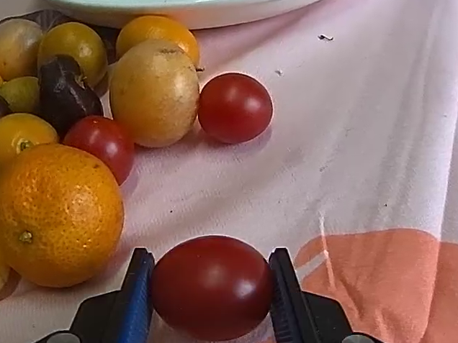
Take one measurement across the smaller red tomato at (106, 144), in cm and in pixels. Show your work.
Real span ~ 2.7 cm
Endpoints: (77, 123), (133, 164)
Span in the image = sqrt((133 - 77)**2 + (164 - 123)**2) = 69 px
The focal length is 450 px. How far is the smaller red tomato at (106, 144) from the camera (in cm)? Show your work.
Distance = focal length * real span / span in the image = 450 * 2.7 / 69 = 17.6 cm
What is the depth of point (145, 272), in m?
0.109
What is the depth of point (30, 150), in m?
0.137
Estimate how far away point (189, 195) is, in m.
0.167
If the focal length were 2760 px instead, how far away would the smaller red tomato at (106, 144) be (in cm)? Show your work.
Distance = focal length * real span / span in the image = 2760 * 2.7 / 69 = 108.0 cm
